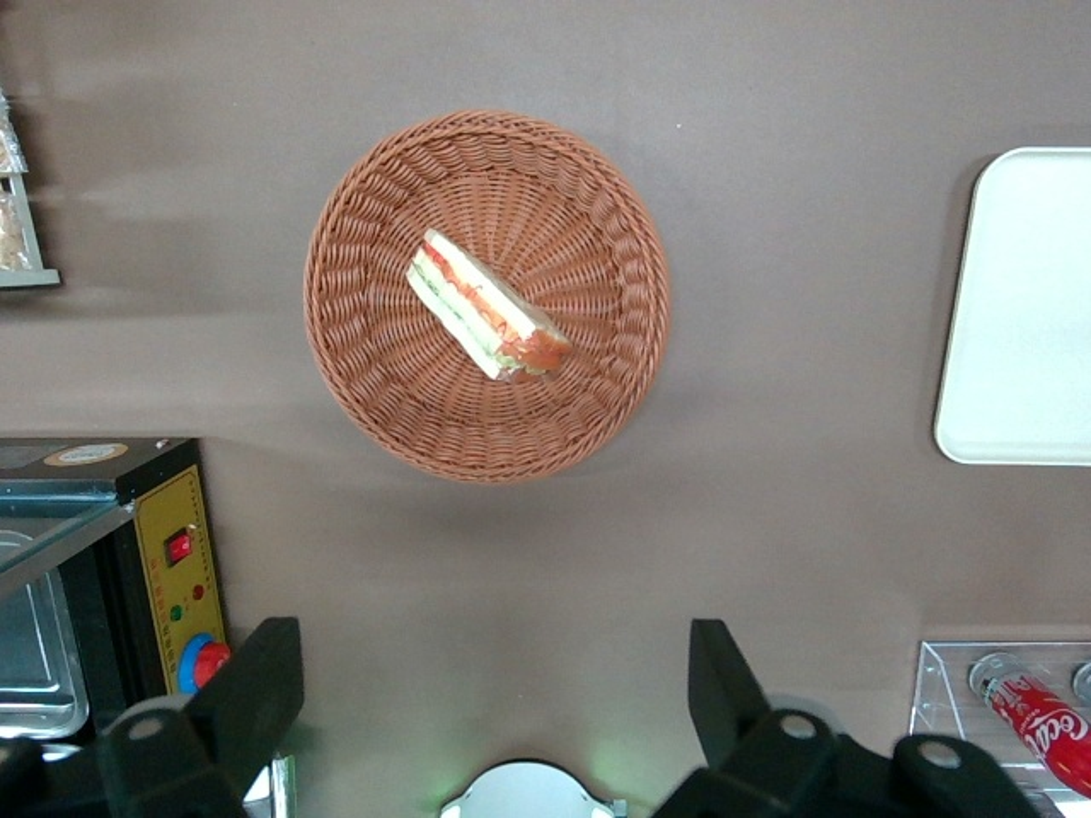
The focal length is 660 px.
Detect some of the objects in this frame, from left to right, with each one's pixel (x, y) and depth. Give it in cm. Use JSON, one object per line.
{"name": "black yellow toaster oven", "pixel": [109, 583], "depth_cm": 51.7}
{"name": "plastic wrapped food", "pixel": [507, 336], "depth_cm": 46.2}
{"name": "brown wicker basket", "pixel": [529, 198], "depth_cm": 54.2}
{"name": "white tray", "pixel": [1016, 387], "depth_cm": 57.3}
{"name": "red soda bottle", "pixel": [1052, 730], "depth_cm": 55.9}

